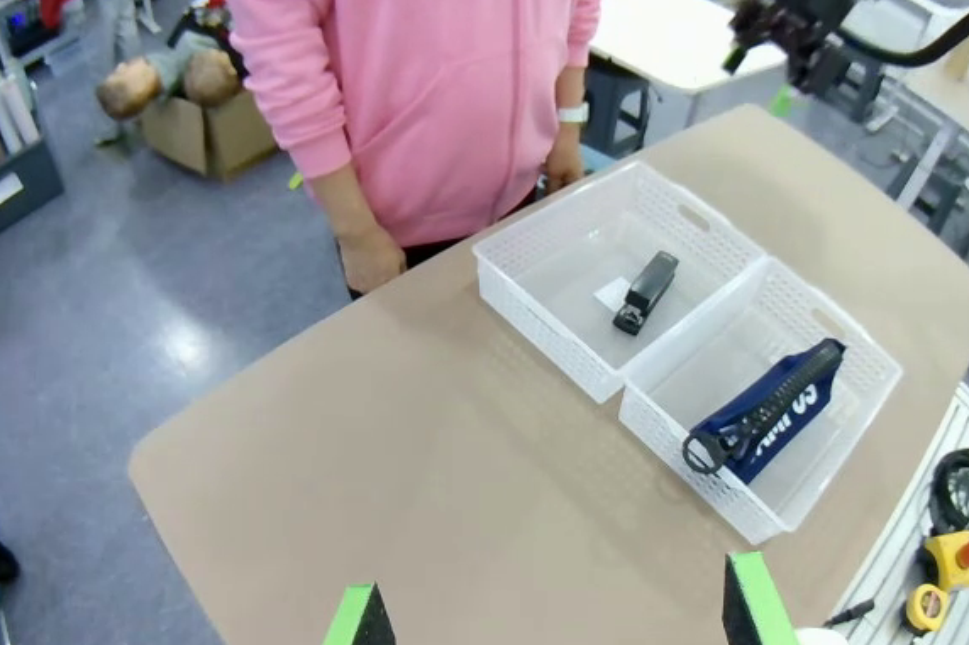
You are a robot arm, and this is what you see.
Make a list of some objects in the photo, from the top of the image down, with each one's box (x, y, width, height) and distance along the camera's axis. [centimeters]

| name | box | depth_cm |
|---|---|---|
| cardboard box | [142, 90, 134, 89] | 194.3 |
| white plastic basket | [474, 163, 290, 240] | 72.3 |
| black stapler | [613, 251, 65, 84] | 68.6 |
| white plastic basket | [620, 259, 281, 286] | 72.1 |
| yellow tape measure | [905, 584, 44, 51] | 64.2 |

